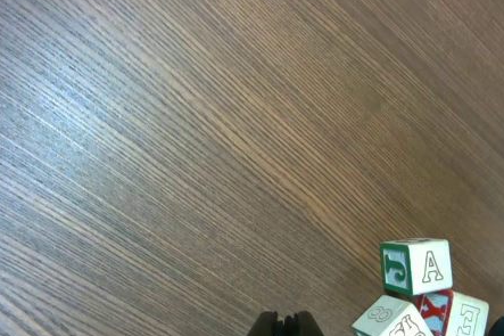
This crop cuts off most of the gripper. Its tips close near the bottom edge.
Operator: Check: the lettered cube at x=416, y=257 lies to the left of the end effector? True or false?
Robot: false
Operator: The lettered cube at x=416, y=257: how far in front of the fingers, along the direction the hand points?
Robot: About 0.108m along the axis.
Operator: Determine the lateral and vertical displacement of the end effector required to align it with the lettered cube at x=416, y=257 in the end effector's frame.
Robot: You'd move 0.075m right and 0.053m down.
